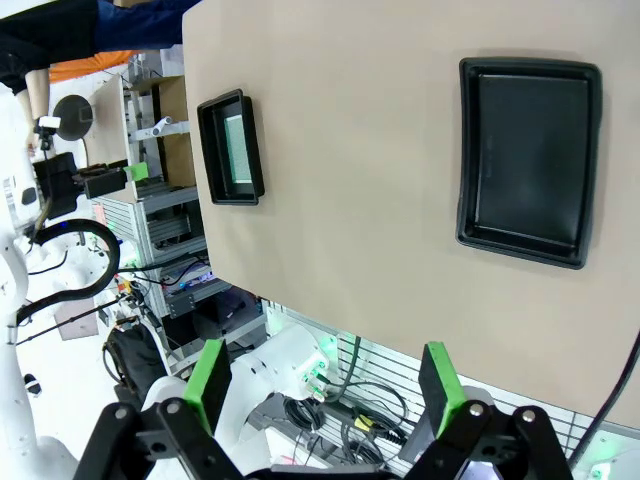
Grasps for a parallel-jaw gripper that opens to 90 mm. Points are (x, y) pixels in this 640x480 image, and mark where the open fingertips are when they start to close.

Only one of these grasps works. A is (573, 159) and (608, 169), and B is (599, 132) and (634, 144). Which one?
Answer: A

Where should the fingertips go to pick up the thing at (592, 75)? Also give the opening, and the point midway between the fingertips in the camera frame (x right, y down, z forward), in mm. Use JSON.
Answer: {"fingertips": [[574, 164], [606, 170]], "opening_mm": 33, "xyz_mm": [252, -77, 258]}

